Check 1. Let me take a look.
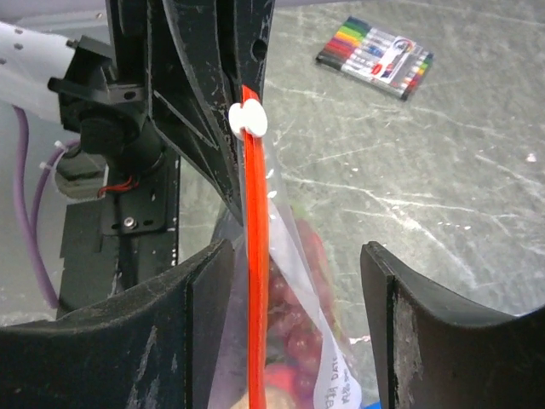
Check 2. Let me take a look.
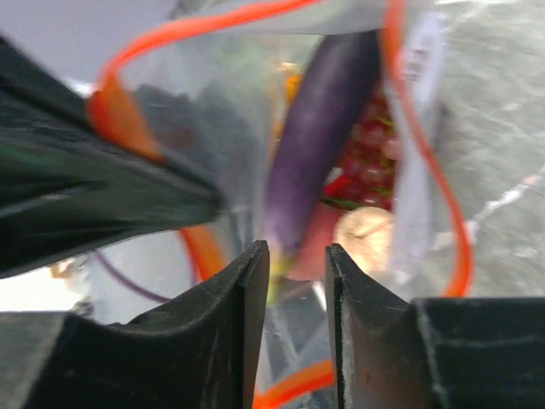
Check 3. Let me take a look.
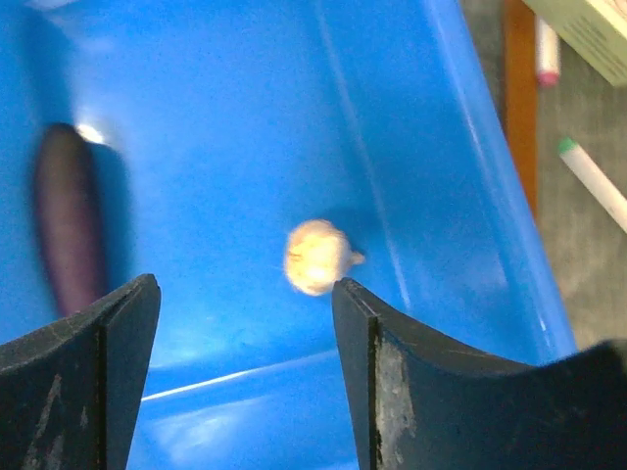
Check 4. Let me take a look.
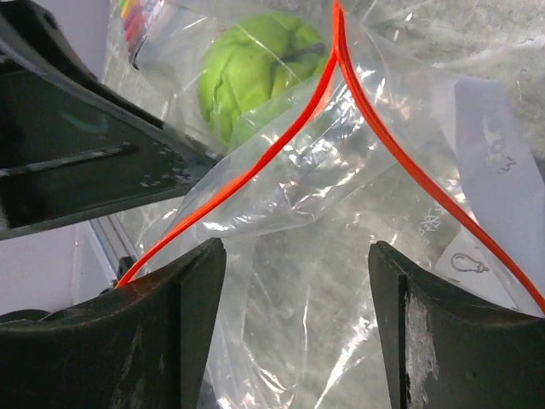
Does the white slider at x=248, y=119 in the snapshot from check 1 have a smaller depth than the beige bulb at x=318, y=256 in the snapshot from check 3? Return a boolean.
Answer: true
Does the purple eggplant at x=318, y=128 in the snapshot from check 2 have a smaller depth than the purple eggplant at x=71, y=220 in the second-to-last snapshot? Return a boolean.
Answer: true
